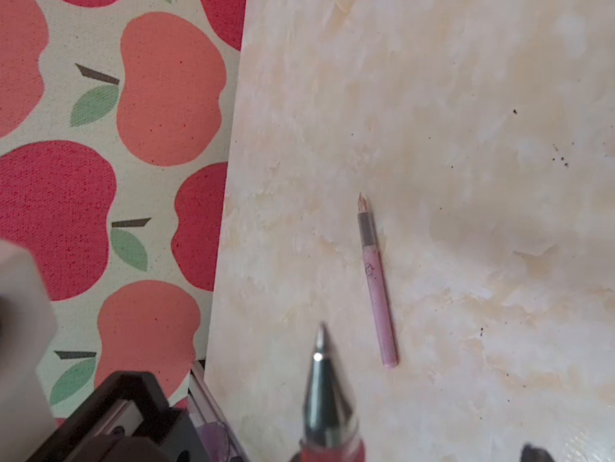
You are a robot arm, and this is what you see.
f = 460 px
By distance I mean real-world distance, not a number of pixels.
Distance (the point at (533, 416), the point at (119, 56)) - 62.5 cm
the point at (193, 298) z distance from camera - 75.0 cm
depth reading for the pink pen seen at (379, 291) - 33.4 cm
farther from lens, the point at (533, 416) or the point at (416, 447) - The point at (416, 447)
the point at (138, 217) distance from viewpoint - 69.6 cm
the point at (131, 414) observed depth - 17.8 cm
